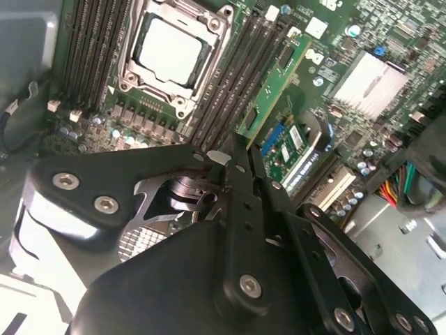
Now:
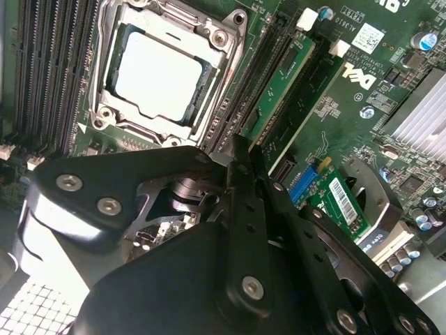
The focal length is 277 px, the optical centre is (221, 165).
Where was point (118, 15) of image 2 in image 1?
[144, 6]
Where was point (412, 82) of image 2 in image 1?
[348, 60]
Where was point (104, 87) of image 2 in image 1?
[131, 58]
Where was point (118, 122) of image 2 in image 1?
[139, 85]
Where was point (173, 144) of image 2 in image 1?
[179, 103]
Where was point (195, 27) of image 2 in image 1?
[198, 16]
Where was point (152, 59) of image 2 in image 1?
[167, 38]
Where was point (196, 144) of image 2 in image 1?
[195, 103]
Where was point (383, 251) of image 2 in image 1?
[334, 189]
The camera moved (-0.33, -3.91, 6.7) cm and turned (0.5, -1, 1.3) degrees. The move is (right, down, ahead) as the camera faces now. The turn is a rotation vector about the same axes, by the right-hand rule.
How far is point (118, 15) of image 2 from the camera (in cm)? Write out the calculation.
Match in image 1: (144, 6)
Lens distortion: small
Without the rotation = (144, 6) rotated by (-0.5, 1, -1.3) degrees = (146, 12)
Parallax in x = 146 - 118 = 28 px
Pixels from centre = 146 - 221 = -75 px
Depth = (focal length × move right - pixels from centre × move ahead) / parallax = (277 × (-0.33) - (-75) × 6.7) / 28 = (-91.41 - (-502.5)) / 28 = 411.09 / 28 = 14.7 cm
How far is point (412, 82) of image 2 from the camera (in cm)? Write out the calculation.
Match in image 1: (348, 60)
Lens distortion: small
Without the rotation = (348, 60) rotated by (-0.5, 1, -1.3) degrees = (351, 59)
Parallax in x = 351 - 412 = -61 px
Pixels from centre = 351 - 221 = 130 px
Depth = (focal length × move right - pixels from centre × move ahead) / parallax = (277 × (-0.33) - 130 × 6.7) / (-61) = (-91.41 - 871) / (-61) = -962.41 / (-61) = 15.8 cm
